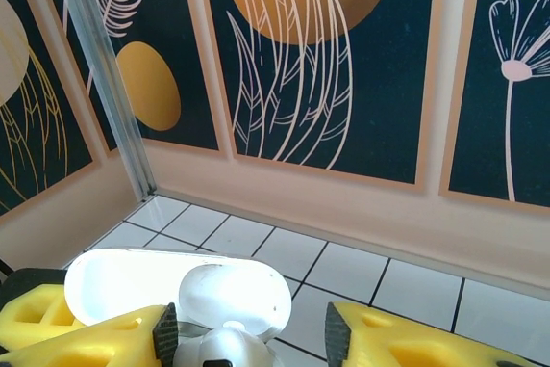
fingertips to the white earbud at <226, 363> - 0.012 metres.
